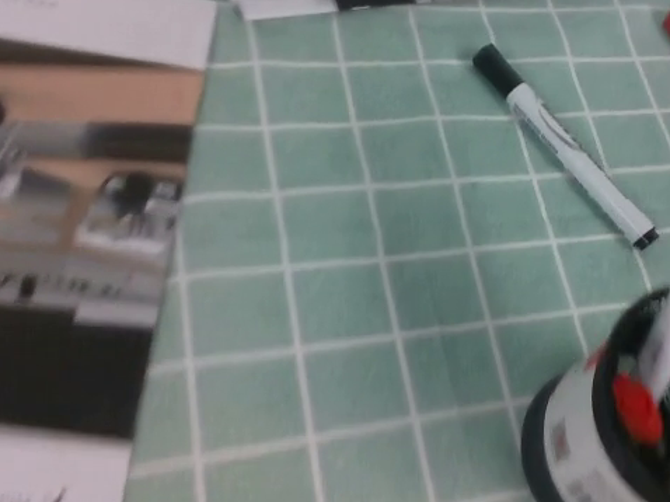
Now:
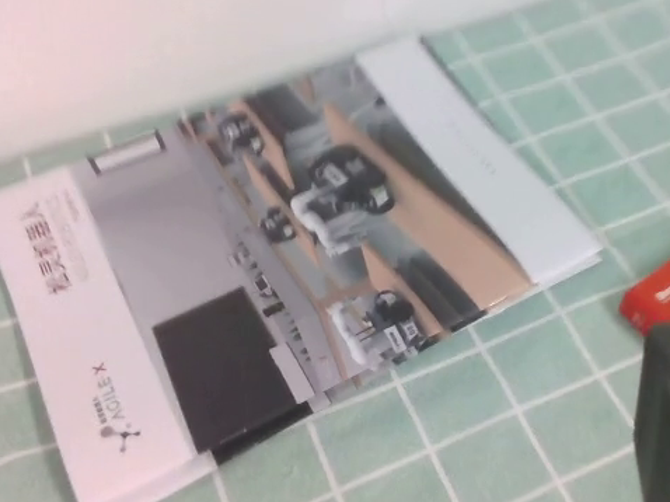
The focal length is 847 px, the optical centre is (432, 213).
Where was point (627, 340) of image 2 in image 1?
[664, 45]
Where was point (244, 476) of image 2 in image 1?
[355, 27]
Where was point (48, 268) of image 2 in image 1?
out of view
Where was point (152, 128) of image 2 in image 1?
out of view
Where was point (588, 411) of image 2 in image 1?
[621, 78]
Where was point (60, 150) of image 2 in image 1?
out of view
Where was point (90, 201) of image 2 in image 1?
out of view
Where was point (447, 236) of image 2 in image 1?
out of view
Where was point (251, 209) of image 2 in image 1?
out of view
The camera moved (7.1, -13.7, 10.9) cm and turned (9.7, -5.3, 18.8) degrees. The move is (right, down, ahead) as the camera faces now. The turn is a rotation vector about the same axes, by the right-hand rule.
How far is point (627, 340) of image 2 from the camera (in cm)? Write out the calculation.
Same point in image 1: (664, 45)
Lens distortion: small
Without the rotation = (664, 45) rotated by (-9.7, 5.3, -18.8) degrees = (698, 107)
Parallax in y = 107 − 340 = -233 px
Pixels from centre = 107 − 213 = -106 px
Depth = (focal length × move down − pixels from centre × move ahead) ÷ parallax = (847 × (-13.7) − (-106) × 10.9) ÷ (-233) = (-11603.9 − (-1155.4)) ÷ (-233) = -10448.5 ÷ (-233) = 44.8 cm
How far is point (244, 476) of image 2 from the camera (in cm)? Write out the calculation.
Same point in image 1: (355, 27)
Lens distortion: small
Without the rotation = (355, 27) rotated by (-9.7, 5.3, -18.8) degrees = (402, 193)
Parallax in y = 193 − 476 = -283 px
Pixels from centre = 193 − 213 = -20 px
Depth = (focal length × move down − pixels from centre × move ahead) ÷ parallax = (847 × (-13.7) − (-20) × 10.9) ÷ (-283) = (-11603.9 − (-218)) ÷ (-283) = -11385.9 ÷ (-283) = 40.2 cm
